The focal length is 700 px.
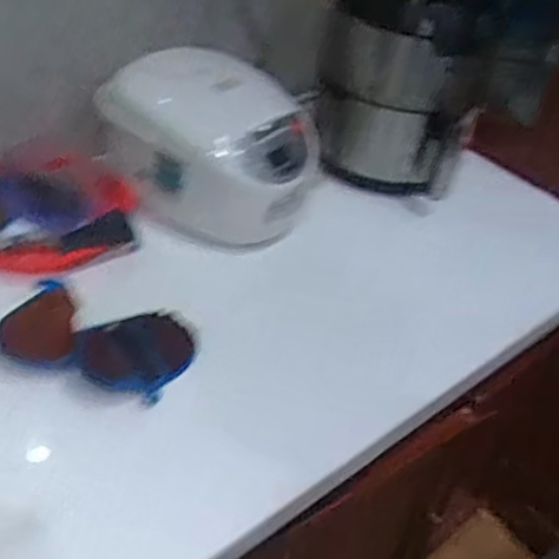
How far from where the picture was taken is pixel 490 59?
1063 millimetres

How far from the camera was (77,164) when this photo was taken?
1027 millimetres

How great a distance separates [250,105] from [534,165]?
513mm

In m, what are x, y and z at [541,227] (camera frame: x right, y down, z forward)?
(0.456, -0.091, 1.233)

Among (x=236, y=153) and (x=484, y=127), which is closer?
(x=236, y=153)

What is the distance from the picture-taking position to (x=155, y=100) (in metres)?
0.969

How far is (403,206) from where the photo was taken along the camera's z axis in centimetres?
112.0

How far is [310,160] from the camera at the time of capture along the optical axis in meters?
1.012

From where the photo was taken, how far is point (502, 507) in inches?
54.63

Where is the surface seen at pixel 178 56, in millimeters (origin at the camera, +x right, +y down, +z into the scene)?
(-143, -316, 984)

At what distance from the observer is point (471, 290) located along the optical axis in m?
1.258

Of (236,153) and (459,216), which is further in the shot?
(459,216)

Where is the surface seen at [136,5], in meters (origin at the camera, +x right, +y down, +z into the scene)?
(-0.208, -0.398, 1.006)

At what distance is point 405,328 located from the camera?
1.259m

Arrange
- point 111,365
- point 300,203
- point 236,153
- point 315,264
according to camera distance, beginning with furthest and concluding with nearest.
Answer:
point 315,264 > point 300,203 > point 236,153 > point 111,365

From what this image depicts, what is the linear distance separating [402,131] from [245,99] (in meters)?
0.248

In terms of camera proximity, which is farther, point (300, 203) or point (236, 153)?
point (300, 203)

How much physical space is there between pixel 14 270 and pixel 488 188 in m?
0.748

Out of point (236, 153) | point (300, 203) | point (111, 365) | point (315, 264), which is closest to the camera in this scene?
point (111, 365)

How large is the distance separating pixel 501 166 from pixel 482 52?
0.642ft

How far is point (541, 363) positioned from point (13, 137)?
2.995ft

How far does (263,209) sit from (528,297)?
579mm

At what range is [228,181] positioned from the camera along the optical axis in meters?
0.955
